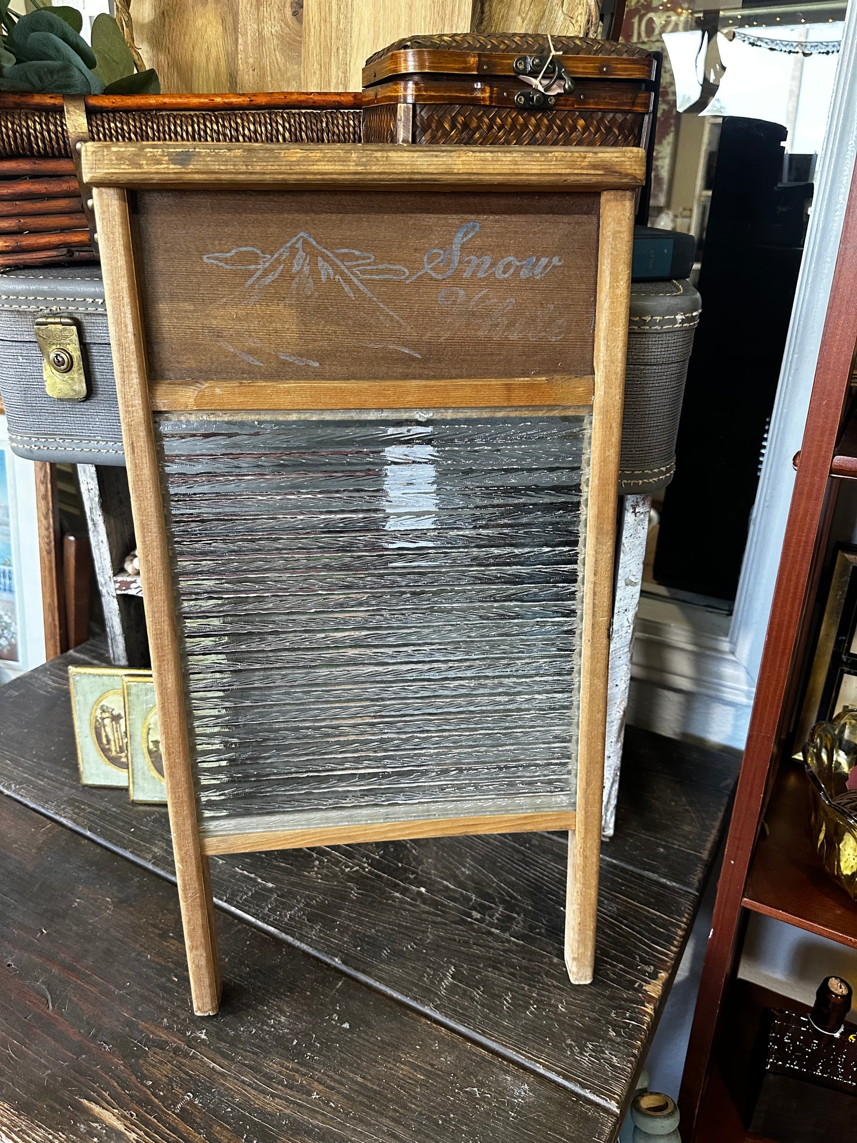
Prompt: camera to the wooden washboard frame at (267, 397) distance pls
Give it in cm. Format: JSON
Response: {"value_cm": 73.5}

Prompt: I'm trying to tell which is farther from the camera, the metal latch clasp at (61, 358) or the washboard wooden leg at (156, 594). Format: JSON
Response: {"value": "metal latch clasp"}

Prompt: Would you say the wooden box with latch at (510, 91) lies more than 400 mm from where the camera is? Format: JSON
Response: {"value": true}

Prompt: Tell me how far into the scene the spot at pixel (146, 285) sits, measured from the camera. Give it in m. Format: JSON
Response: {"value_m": 0.710}

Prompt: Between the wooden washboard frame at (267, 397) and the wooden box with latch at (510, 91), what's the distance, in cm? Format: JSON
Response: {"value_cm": 28.6}

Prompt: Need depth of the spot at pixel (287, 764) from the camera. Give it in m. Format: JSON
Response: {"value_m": 0.830}

